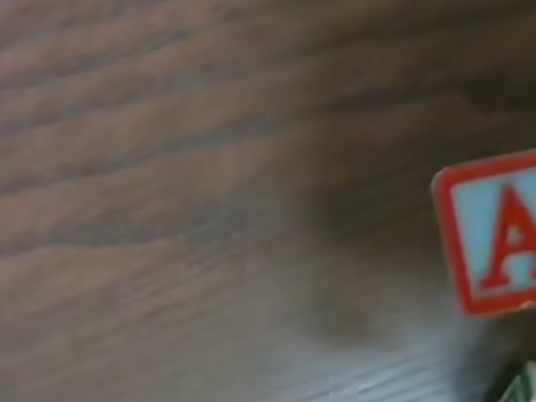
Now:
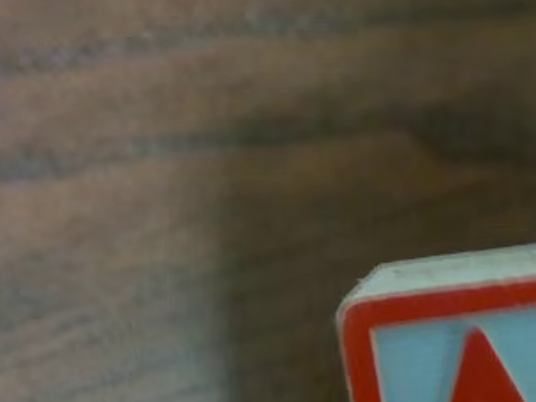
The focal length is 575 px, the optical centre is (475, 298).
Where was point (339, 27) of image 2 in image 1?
[415, 31]
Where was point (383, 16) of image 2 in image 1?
[441, 22]
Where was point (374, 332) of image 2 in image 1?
[452, 188]
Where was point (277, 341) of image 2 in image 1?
[386, 232]
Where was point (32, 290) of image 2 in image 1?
[237, 209]
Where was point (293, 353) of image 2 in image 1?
[397, 239]
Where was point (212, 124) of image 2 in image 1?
[341, 98]
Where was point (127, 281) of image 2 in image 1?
[294, 199]
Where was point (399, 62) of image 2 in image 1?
[452, 49]
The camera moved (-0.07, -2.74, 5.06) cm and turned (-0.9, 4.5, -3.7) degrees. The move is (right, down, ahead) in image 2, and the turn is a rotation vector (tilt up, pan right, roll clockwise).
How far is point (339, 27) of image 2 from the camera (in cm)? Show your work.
Match in image 1: (415, 31)
Lens distortion: small
Without the rotation = (415, 31) rotated by (0.9, -4.5, 3.7) degrees = (386, 12)
Disparity in x = 386 − 339 = 47 px
Pixels from centre = 386 − 475 = -89 px
Depth = (focal length × move right − pixels from centre × move ahead) ÷ disparity = (575 × (-0.07) − (-89) × 5.06) ÷ 47 = (-40.25 − (-450.34)) ÷ 47 = 410.09 ÷ 47 = 8.7 cm
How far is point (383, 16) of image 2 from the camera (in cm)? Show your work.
Match in image 1: (441, 22)
Lens distortion: small
Without the rotation = (441, 22) rotated by (0.9, -4.5, 3.7) degrees = (413, 6)
Disparity in x = 413 − 383 = 30 px
Pixels from centre = 413 − 475 = -62 px
Depth = (focal length × move right − pixels from centre × move ahead) ÷ disparity = (575 × (-0.07) − (-62) × 5.06) ÷ 30 = (-40.25 − (-313.72)) ÷ 30 = 273.47 ÷ 30 = 9.1 cm
